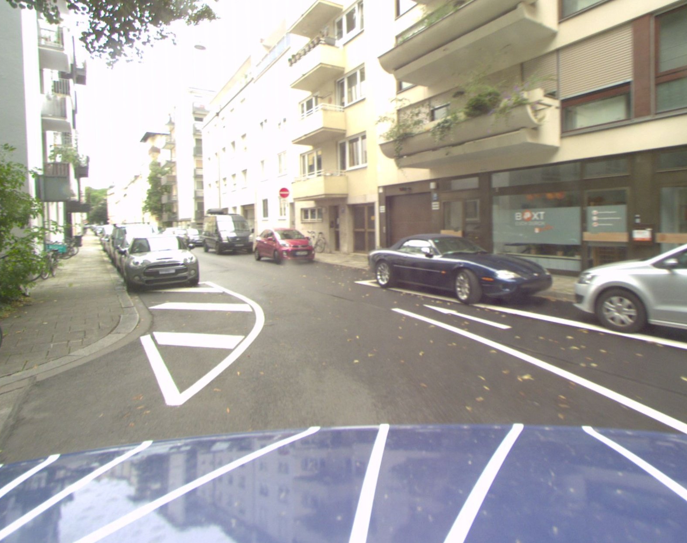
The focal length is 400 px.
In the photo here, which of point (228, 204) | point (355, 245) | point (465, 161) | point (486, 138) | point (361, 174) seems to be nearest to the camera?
point (486, 138)

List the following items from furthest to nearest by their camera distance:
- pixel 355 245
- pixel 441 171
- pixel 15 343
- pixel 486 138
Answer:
pixel 355 245 > pixel 441 171 > pixel 486 138 > pixel 15 343

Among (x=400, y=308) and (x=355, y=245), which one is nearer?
(x=400, y=308)

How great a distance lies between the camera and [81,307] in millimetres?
9128

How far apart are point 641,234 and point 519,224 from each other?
303 centimetres

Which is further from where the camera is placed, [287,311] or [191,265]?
[191,265]

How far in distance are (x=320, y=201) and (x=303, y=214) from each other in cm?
363

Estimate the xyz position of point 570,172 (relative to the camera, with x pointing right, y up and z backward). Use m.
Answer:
(6.29, 2.70, -10.07)

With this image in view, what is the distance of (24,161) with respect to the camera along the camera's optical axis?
12.0 m

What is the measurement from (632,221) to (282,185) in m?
20.6

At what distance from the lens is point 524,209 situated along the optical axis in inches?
460

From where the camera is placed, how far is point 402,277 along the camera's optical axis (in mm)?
8656

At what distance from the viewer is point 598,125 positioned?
818 cm

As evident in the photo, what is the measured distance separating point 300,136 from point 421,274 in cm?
1304

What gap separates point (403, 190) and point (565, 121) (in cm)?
629

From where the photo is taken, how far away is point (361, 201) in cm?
1682

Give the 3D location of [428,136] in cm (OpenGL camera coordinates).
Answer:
(230, 362, -1010)

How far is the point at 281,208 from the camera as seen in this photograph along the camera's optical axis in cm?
2604

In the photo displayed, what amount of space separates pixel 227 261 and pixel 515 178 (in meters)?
13.3

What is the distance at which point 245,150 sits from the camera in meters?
32.5

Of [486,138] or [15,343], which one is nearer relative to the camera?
[15,343]

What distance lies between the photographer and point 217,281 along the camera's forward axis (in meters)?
12.7

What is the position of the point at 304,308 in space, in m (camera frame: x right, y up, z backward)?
(-0.71, -0.71, -8.01)
